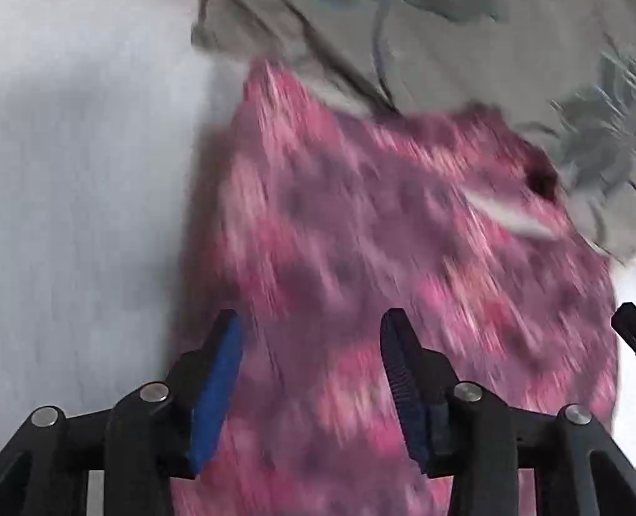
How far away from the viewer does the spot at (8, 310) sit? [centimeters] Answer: Approx. 11.9 cm.
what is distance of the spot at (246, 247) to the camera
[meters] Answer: Approx. 0.162 m.
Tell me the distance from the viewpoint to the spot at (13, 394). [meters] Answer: Approx. 0.109 m.
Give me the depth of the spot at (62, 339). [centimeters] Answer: Approx. 12.9 cm.
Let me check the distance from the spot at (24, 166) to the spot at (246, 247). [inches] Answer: Approx. 4.5 in.
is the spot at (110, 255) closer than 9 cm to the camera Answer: No.
